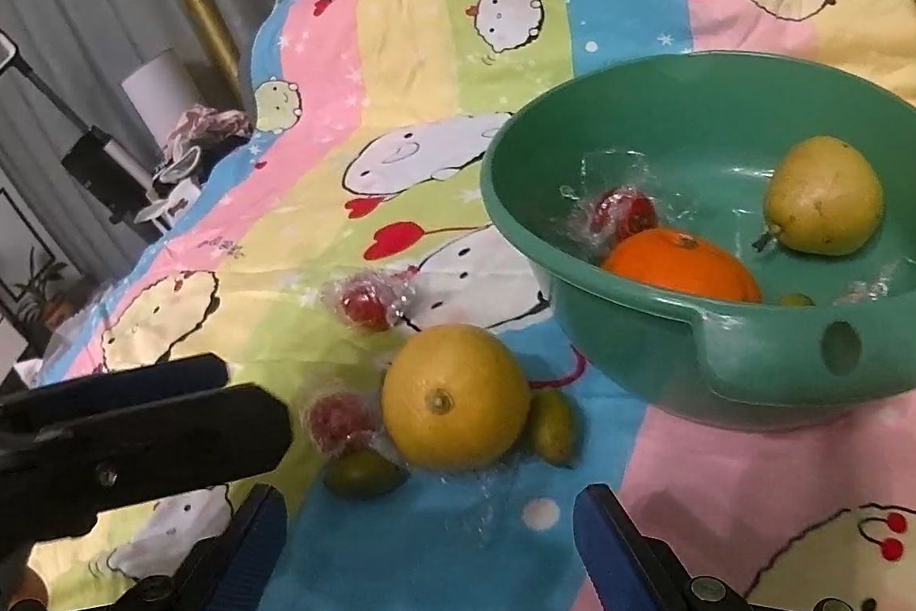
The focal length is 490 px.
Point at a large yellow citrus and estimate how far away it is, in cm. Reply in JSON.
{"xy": [454, 390], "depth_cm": 14.9}
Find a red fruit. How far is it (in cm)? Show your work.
Pixel: (343, 422)
Edges: (313, 439), (370, 405)
Size in the image = √((370 − 313)² + (439 − 405)²) = 66 px
True size ≈ 2.9 cm
Distance = focal length × true size ÷ size in the image = 490 × 2.9 ÷ 66 = 21.5 cm
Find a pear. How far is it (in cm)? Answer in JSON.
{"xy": [822, 200], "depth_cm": 15.1}
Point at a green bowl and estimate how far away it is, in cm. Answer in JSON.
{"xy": [712, 122], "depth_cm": 21.3}
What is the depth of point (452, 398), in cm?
14.9
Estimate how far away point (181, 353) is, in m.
0.33
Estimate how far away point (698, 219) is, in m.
0.22
